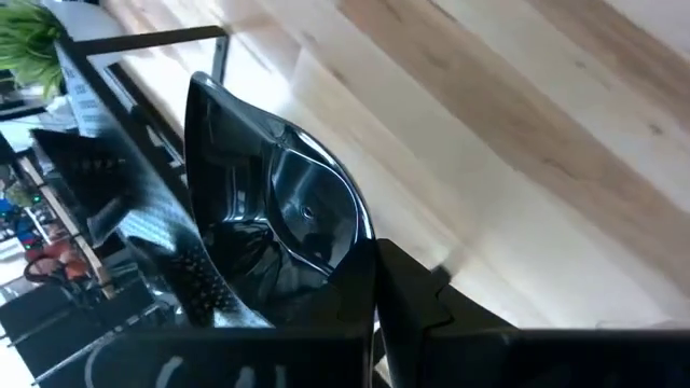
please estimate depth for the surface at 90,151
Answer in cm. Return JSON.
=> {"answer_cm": 28.0}
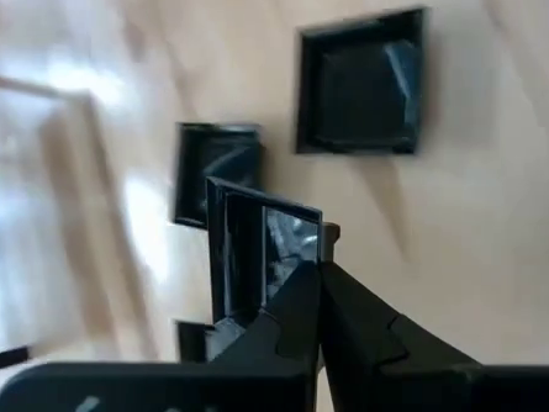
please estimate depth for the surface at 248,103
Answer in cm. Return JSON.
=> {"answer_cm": 23.9}
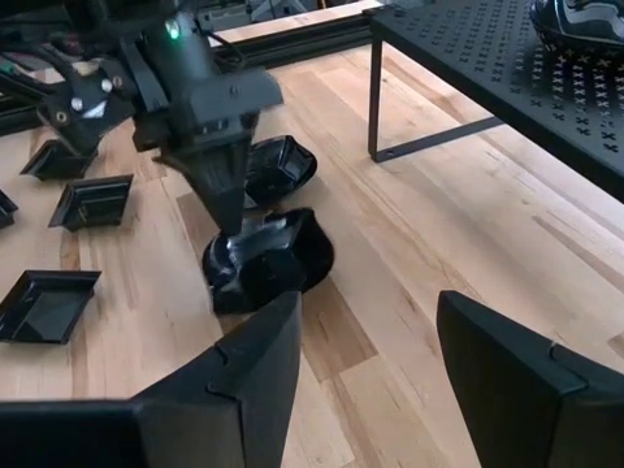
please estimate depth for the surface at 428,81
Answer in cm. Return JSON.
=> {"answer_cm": 53.3}
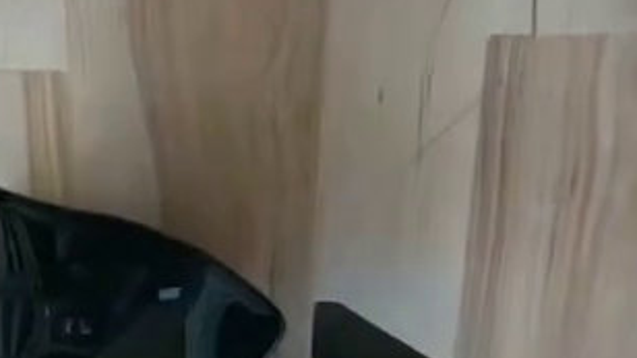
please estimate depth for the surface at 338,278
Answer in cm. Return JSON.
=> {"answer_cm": 15.5}
